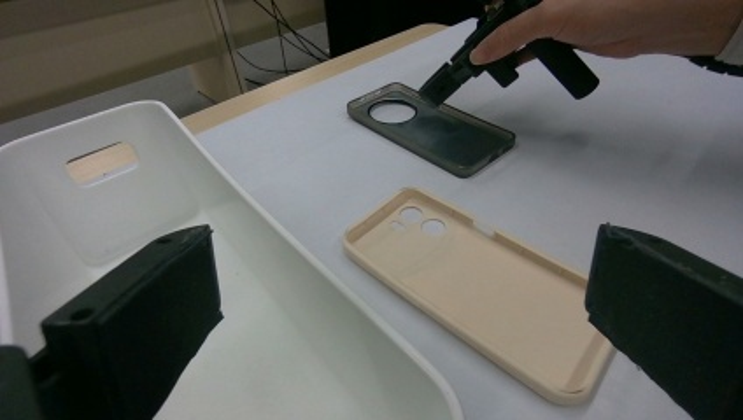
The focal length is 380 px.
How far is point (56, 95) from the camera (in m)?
1.32
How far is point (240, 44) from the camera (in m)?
1.64
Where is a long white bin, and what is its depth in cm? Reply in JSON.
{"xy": [302, 357], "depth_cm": 21.0}
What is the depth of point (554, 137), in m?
0.37
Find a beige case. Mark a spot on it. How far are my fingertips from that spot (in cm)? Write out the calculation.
Where the fingertips would meet: pixel (403, 235), depth ≈ 11.4 cm
Beige case: pixel (502, 294), depth ≈ 23.5 cm
Ahead = object depth - fingertip depth = 23.5 - 11.4 = 12.1 cm
Right of the fingertips ≈ 7.2 cm
Down from the fingertips ≈ 4.5 cm
Distance = sqrt(ahead^2 + right^2 + down^2) = sqrt(12.1^2 + 7.2^2 + 4.5^2) = 14.8 cm
